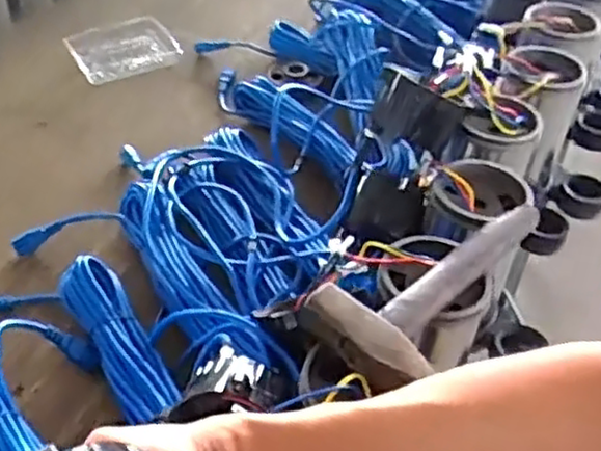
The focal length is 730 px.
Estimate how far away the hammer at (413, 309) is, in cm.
58.8
